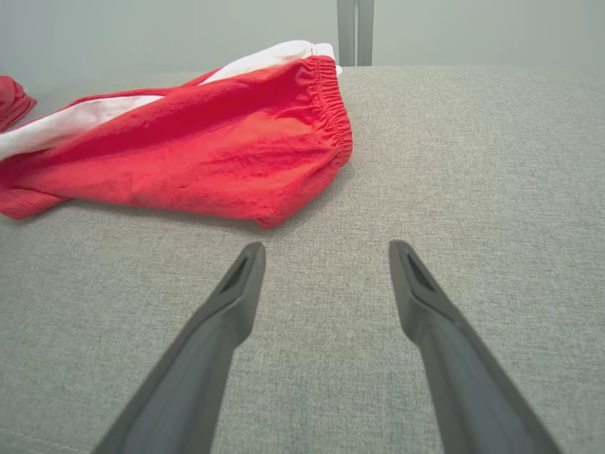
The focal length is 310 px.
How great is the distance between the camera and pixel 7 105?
1.255 feet

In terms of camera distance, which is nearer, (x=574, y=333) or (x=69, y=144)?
(x=574, y=333)

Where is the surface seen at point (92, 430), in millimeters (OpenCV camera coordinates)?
(-114, 111, 168)

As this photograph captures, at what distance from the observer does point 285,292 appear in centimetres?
18.9

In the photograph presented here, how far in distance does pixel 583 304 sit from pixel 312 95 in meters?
0.214

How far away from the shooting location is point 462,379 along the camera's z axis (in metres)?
0.061

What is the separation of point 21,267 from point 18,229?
4.5 centimetres

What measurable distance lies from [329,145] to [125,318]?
6.76 inches

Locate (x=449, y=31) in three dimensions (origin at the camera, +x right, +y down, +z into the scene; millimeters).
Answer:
(309, -410, 628)

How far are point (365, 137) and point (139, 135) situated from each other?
0.188 meters

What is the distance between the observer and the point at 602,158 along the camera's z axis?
233 mm

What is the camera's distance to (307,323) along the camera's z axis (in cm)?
17.7

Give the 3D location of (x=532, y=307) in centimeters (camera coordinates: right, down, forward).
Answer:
(12.9, 4.5, 16.7)

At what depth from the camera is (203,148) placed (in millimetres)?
225

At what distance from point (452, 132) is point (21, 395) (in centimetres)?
36.5

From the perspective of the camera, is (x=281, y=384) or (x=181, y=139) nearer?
(x=281, y=384)

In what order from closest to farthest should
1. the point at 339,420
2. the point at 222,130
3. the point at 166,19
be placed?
the point at 339,420
the point at 222,130
the point at 166,19

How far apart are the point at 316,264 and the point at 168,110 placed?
0.162 metres

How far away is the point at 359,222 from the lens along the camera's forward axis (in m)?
0.213

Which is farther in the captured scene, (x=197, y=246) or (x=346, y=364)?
(x=197, y=246)

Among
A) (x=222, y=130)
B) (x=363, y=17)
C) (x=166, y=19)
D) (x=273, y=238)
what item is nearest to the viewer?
(x=273, y=238)

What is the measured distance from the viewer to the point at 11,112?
39.6cm

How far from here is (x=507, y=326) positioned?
163 millimetres
